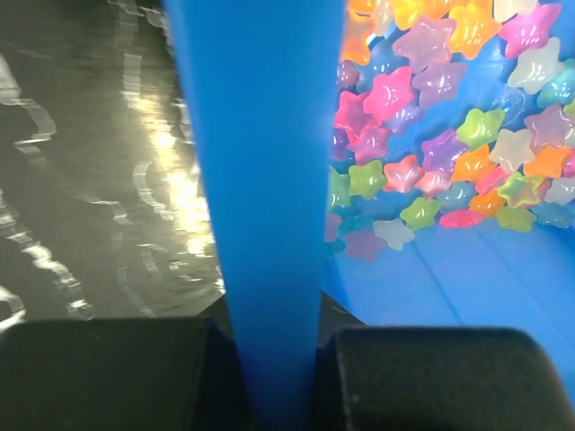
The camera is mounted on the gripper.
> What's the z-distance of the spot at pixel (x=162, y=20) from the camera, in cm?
I'd estimate 17.6 cm.
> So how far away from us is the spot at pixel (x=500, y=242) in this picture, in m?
The spot at pixel (x=500, y=242) sits about 0.180 m away.
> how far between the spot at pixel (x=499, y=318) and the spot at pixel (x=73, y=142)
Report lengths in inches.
They're about 9.1 in apart.
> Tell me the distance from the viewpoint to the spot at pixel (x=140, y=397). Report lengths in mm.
Close to 29 mm.
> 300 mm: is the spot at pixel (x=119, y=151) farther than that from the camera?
No.
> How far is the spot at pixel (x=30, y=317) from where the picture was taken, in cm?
The camera is 23.6 cm from the spot at pixel (x=30, y=317).
